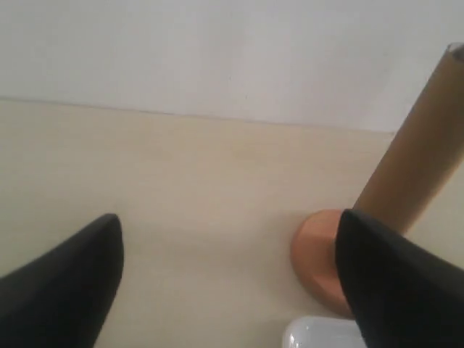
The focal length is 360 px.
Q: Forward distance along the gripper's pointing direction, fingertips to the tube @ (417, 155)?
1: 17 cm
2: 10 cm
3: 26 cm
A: 1
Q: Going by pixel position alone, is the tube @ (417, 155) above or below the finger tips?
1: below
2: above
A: 2
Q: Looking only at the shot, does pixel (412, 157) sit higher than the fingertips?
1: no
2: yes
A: 2
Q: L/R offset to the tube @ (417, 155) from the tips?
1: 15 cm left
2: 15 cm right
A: 2
